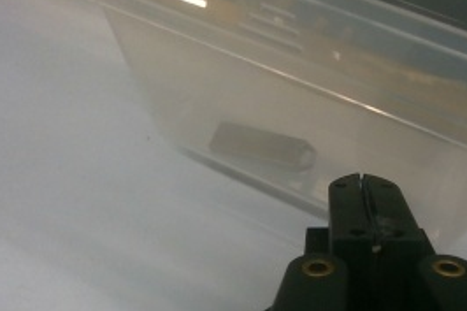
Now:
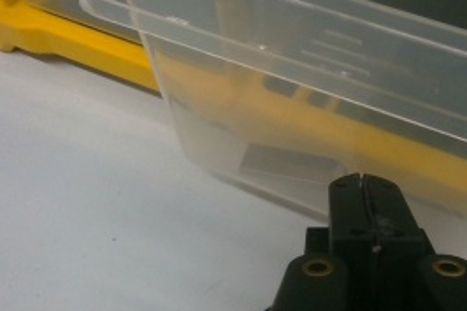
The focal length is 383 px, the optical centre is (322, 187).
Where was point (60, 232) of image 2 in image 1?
[102, 129]
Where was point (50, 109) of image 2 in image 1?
[91, 33]
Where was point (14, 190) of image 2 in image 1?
[62, 95]
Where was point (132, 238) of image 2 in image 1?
[165, 137]
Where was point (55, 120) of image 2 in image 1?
[96, 42]
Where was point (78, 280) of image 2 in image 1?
[118, 166]
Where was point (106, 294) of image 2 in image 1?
[142, 178]
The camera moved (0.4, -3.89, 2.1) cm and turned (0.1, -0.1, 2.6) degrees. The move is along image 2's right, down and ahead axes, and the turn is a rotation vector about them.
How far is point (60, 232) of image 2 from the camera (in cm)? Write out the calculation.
Match in image 1: (102, 129)
Lens distortion: small
Corrected for the turn = (102, 129) rotated by (-0.1, 0.1, -2.6) degrees = (101, 140)
Disparity in y = 140 − 232 = -92 px
Pixels from centre = 140 − 187 = -47 px
Depth = (focal length × move down − pixels from centre × move ahead) / disparity = (383 × (-3.89) − (-47) × 2.1) / (-92) = (-1489.87 − (-98.7)) / (-92) = -1391.17 / (-92) = 15.1 cm
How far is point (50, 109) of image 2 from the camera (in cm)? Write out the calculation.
Match in image 1: (91, 33)
Lens distortion: small
Corrected for the turn = (91, 33) rotated by (-0.1, 0.1, -2.6) degrees = (85, 45)
Disparity in y = 45 − 109 = -64 px
Pixels from centre = 45 − 187 = -142 px
Depth = (focal length × move down − pixels from centre × move ahead) / disparity = (383 × (-3.89) − (-142) × 2.1) / (-64) = (-1489.87 − (-298.2)) / (-64) = -1191.67 / (-64) = 18.6 cm
